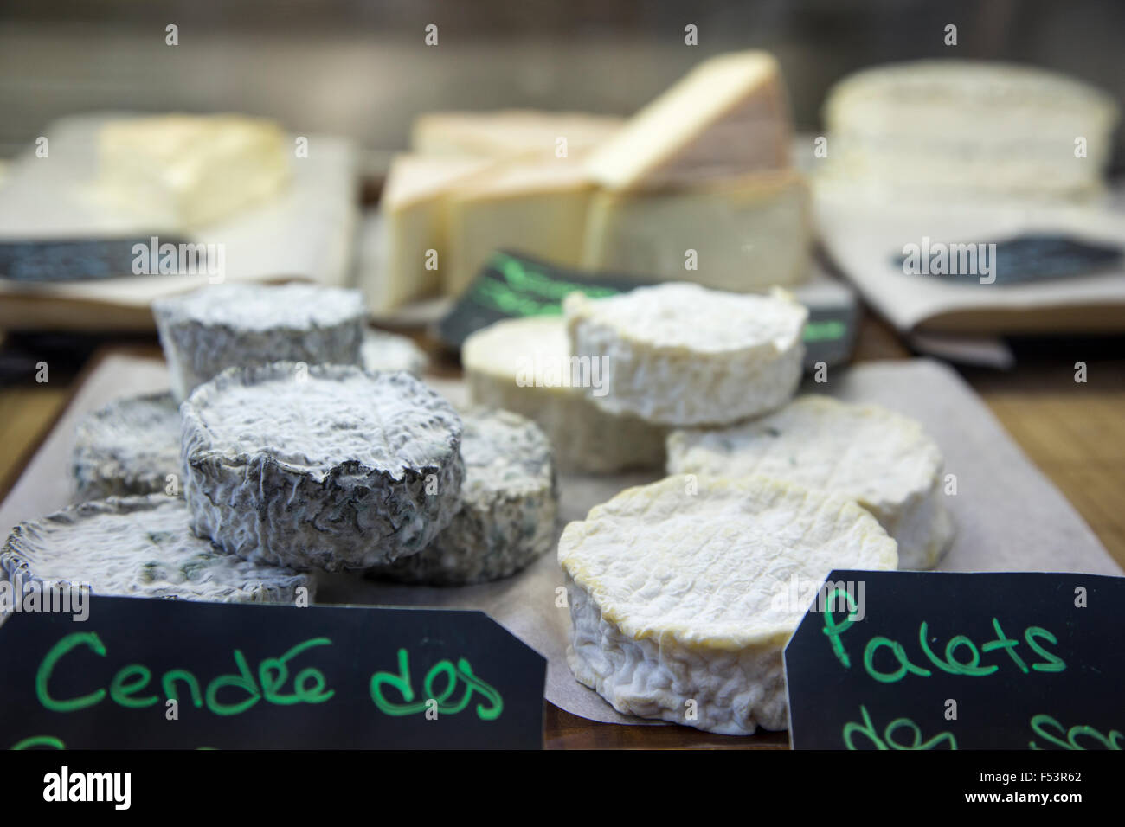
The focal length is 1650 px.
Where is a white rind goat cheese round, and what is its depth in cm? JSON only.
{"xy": [703, 592], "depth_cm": 37.6}
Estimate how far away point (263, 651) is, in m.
0.338
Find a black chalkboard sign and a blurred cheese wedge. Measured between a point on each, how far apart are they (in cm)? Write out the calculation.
Black chalkboard sign: pixel (552, 284), depth ≈ 58.6 cm
Blurred cheese wedge: pixel (707, 233), depth ≈ 62.2 cm
Offset across the image ≈ 6.2 cm
Depth offset = 62.2 - 58.6 = 3.6 cm
Straight-line distance = √(offset across the image² + depth offset²) = √(6.2² + 3.6²) = 7.2 cm
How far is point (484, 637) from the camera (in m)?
0.339
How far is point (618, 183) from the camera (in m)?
0.615
